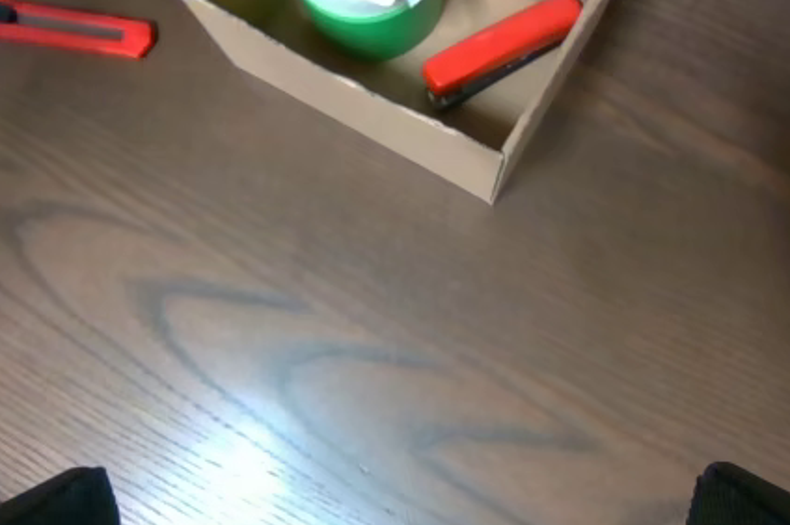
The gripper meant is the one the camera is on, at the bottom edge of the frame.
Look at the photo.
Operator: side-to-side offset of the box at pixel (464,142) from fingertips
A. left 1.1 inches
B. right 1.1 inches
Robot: B. right 1.1 inches
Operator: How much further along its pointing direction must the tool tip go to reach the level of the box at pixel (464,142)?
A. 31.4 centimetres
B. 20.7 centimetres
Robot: B. 20.7 centimetres
